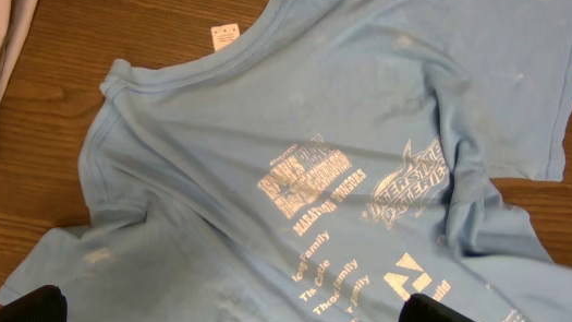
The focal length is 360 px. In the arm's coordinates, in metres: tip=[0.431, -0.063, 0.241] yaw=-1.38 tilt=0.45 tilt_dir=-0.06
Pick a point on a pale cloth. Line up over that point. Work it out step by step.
Pale cloth: at (0, 4)
Where the gripper would land: (204, 211)
Error right in the image ≈ -0.165 m
Error up in the image ≈ 0.168 m
Image right, in the arm's axes = (cos(yaw), sin(yaw)) = (cos(-1.38), sin(-1.38)) = (0.190, -0.982)
Image up, in the arm's axes = (-sin(yaw), cos(yaw)) = (0.982, 0.190)
Move = error right × image right + error up × image up = -0.165 × (0.190, -0.982) + 0.168 × (0.982, 0.190) = (0.134, 0.194) m
New position = tip + move = (0.431, -0.063) + (0.134, 0.194) = (0.565, 0.131) m
Length of the move = √(0.134² + 0.194²) = 0.236 m
Lined up to begin with (within 0.02 m)? 0.236 ≥ 0.02, so no
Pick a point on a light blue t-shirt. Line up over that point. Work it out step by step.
Light blue t-shirt: at (291, 158)
Where the gripper would land: (204, 211)
Error right in the image ≈ 0.084 m
Error up in the image ≈ 0.050 m
Image right, in the arm's axes = (cos(yaw), sin(yaw)) = (cos(-1.38), sin(-1.38)) = (0.190, -0.982)
Image up, in the arm's axes = (-sin(yaw), cos(yaw)) = (0.982, 0.190)
Move = error right × image right + error up × image up = 0.084 × (0.190, -0.982) + 0.050 × (0.982, 0.190) = (0.065, -0.073) m
New position = tip + move = (0.431, -0.063) + (0.065, -0.073) = (0.496, -0.136) m
Length of the move = √(0.065² + (-0.073)²) = 0.098 m
Lined up to begin with (within 0.02 m)? 0.098 ≥ 0.02, so no
